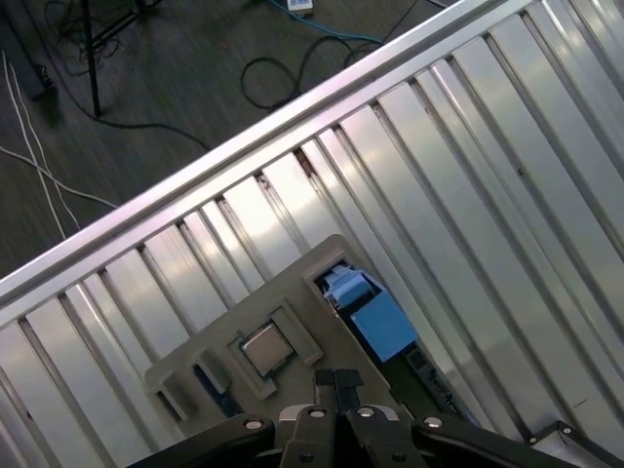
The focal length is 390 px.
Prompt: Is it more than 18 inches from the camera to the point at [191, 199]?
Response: No

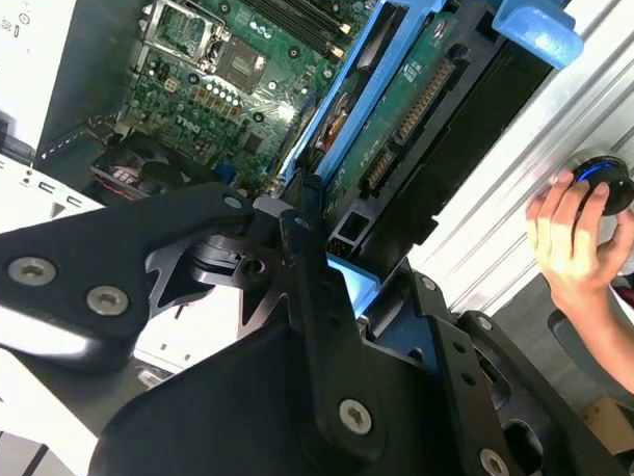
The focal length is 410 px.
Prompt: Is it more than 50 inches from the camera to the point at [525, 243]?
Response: No

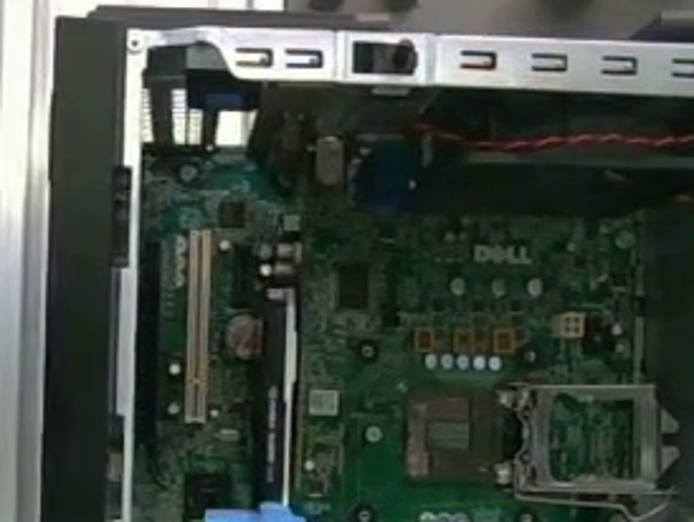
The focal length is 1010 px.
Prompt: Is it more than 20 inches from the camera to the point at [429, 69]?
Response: No

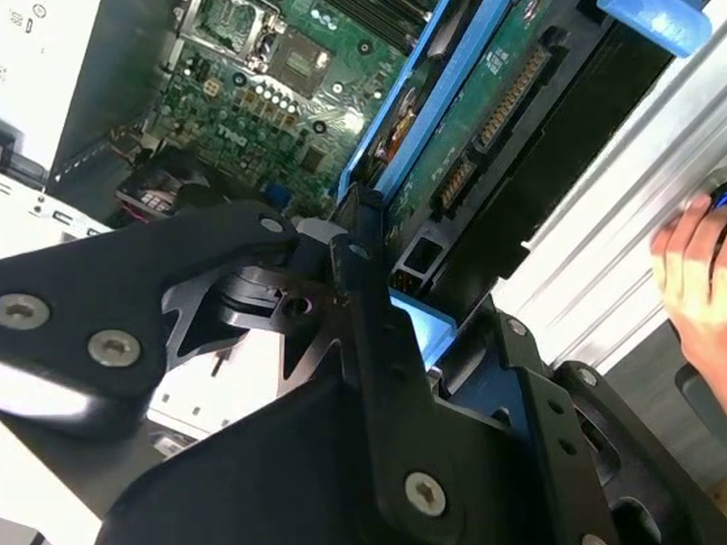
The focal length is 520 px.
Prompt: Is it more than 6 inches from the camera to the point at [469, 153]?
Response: No

